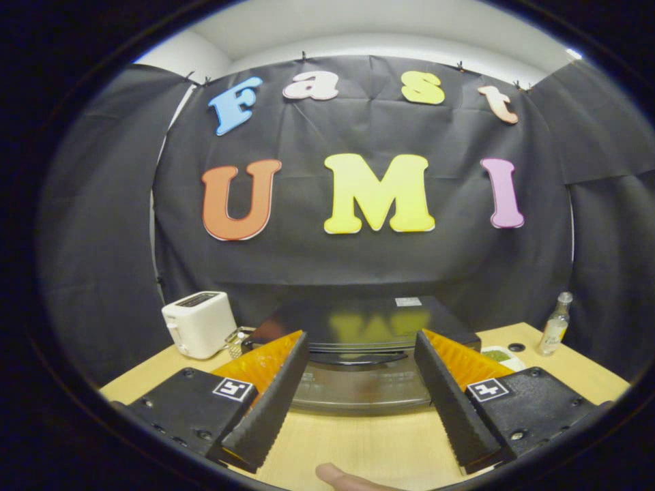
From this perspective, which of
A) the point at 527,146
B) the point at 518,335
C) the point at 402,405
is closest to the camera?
the point at 402,405

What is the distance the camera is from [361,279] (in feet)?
2.112

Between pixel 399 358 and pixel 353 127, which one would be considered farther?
pixel 353 127

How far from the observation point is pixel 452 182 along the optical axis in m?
0.622

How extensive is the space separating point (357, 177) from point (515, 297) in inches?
30.09

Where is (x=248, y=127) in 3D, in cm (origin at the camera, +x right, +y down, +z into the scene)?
(-33.6, -52.5, 70.5)

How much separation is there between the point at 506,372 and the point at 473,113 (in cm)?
101.5

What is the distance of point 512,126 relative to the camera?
0.544m

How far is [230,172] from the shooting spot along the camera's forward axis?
70.2 cm

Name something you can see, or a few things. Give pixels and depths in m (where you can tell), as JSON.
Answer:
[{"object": "white pop-up toaster", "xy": [198, 324], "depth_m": 0.451}, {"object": "small clear bottle", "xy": [555, 326]}, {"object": "handle", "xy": [359, 359], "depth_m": 0.221}, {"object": "black toaster oven", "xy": [359, 318], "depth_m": 0.343}]

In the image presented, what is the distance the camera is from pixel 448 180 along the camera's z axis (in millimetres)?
625

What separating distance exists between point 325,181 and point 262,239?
0.960ft

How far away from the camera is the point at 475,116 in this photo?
0.587m

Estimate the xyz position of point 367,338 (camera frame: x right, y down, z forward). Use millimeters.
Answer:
(49, 143, 266)

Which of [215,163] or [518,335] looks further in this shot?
[215,163]

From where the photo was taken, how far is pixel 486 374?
0.211 feet

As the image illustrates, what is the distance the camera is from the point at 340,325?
319mm

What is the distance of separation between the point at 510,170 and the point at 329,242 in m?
0.735
